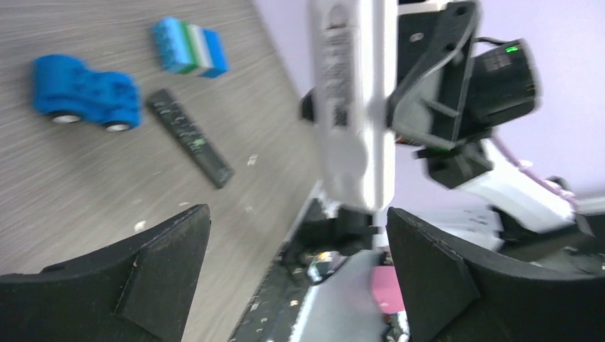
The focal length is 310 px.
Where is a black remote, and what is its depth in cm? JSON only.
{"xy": [163, 105], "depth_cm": 39.1}
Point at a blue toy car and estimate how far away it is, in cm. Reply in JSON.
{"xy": [80, 94], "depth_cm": 28.5}
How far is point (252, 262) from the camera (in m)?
0.475
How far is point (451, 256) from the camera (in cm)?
8.2
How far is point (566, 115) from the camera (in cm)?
63.3
